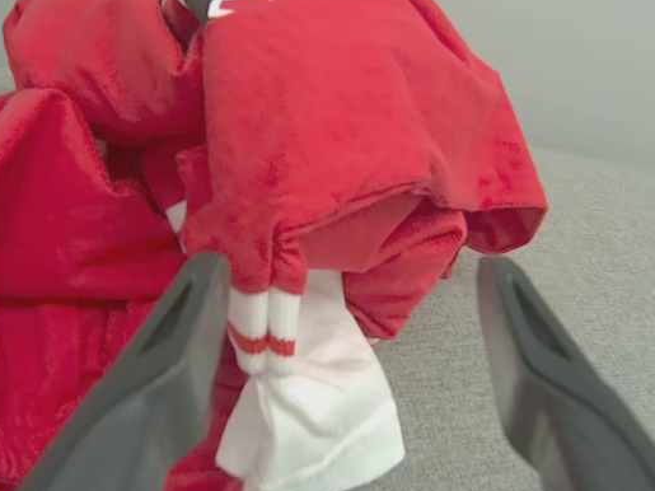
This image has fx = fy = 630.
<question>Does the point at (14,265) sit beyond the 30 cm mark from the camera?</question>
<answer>No.</answer>
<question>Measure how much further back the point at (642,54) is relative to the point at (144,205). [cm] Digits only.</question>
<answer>55.9</answer>
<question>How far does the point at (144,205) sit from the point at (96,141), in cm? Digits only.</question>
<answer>2.4</answer>
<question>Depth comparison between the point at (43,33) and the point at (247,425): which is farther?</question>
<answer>point at (43,33)</answer>
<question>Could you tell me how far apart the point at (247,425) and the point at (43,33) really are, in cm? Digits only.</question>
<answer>13.4</answer>
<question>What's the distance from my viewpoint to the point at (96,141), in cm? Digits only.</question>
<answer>18.4</answer>
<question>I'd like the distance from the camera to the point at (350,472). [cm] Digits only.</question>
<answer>15.4</answer>
